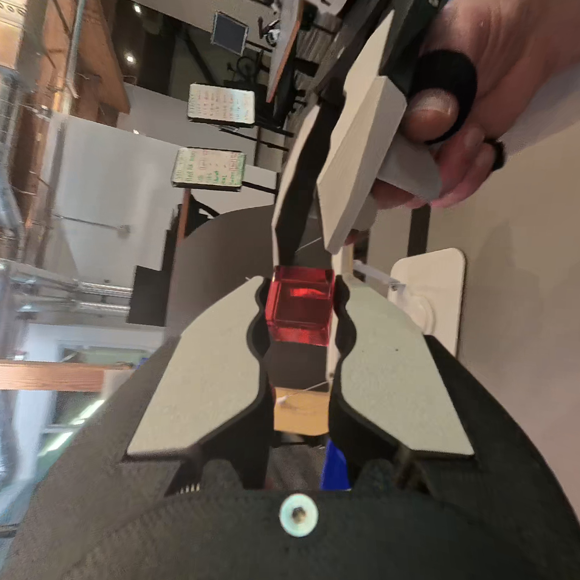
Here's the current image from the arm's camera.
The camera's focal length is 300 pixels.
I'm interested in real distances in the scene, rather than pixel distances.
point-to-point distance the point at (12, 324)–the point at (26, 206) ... 1.51 metres
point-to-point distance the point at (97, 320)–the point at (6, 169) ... 1.95 metres
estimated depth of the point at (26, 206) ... 3.44 metres
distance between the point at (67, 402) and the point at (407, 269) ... 4.50 metres
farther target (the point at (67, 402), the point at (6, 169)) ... the point at (67, 402)
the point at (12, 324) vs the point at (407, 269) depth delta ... 2.11 metres
